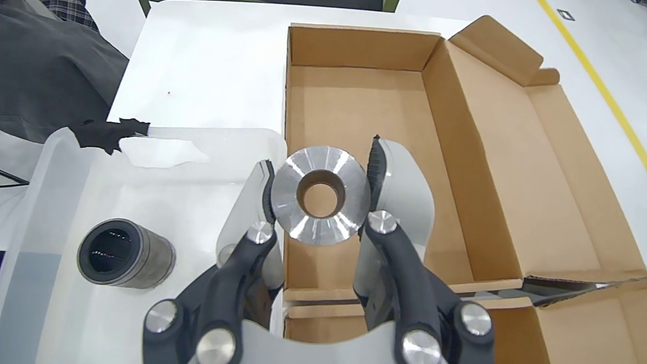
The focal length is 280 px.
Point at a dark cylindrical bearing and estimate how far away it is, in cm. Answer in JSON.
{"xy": [122, 239], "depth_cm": 23.3}
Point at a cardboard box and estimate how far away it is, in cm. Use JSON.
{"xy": [525, 199], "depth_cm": 29.0}
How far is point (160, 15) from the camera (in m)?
0.423
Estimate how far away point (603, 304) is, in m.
0.279
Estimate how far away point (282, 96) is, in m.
0.379
